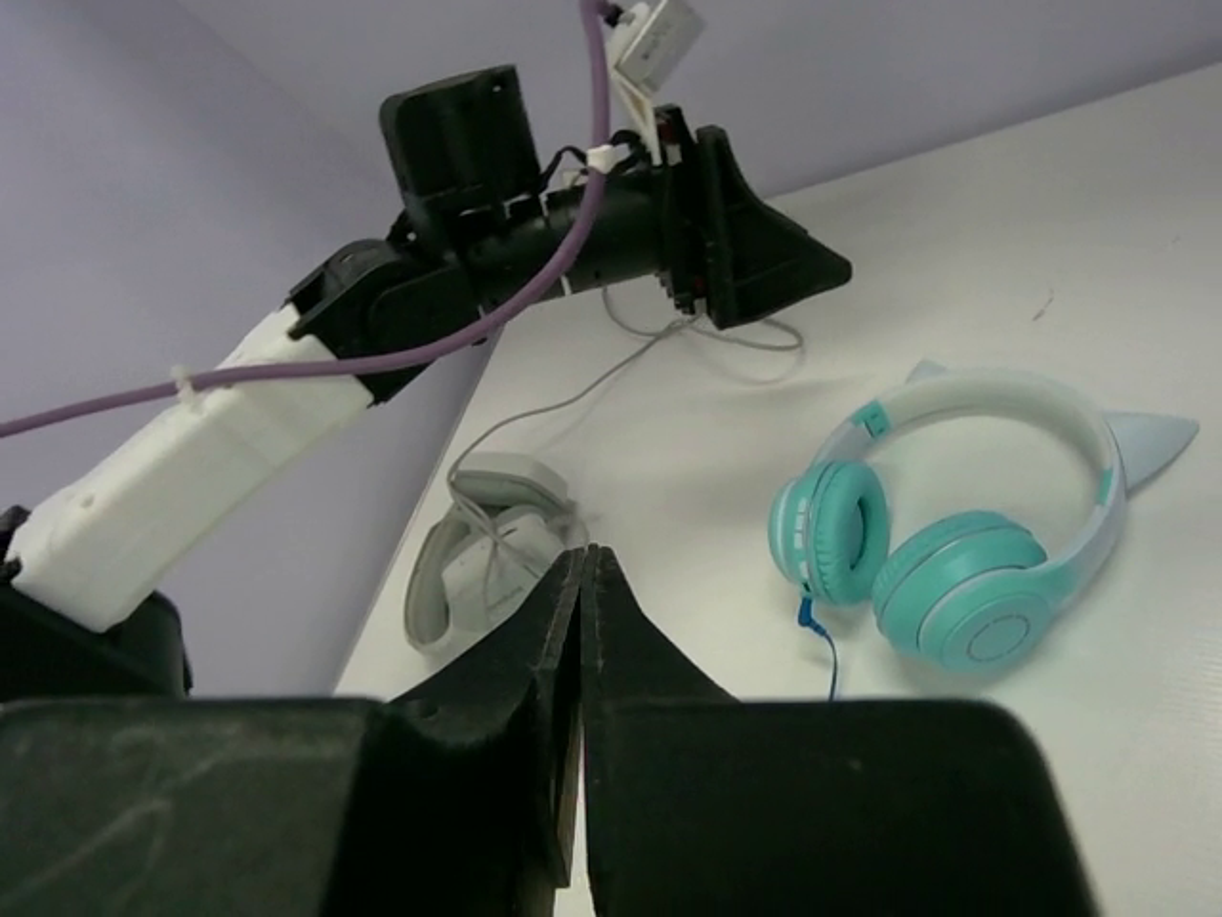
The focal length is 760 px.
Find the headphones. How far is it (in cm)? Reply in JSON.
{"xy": [969, 593], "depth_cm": 35.8}
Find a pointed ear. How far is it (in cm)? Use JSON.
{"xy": [1152, 440], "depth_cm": 40.4}
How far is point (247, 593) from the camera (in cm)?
81.7
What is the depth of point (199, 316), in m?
0.788
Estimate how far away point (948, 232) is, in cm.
56.9
